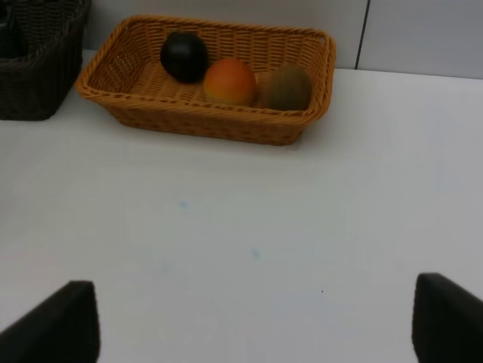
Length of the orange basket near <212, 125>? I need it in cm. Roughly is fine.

30

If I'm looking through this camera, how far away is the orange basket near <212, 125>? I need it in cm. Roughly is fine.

53

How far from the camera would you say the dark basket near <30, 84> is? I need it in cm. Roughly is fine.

54

